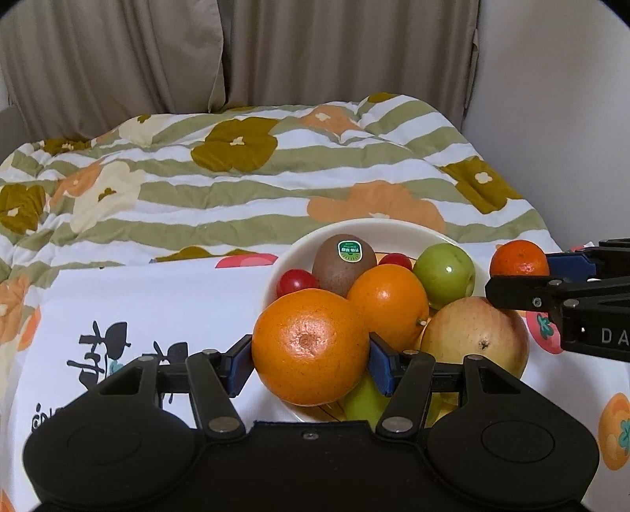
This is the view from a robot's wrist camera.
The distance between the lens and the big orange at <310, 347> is 5 in.
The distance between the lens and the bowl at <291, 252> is 9 in.
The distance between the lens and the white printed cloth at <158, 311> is 9 in.
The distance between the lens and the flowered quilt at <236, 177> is 28 in.
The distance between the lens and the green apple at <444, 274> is 8 in.
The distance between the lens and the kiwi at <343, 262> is 8 in.
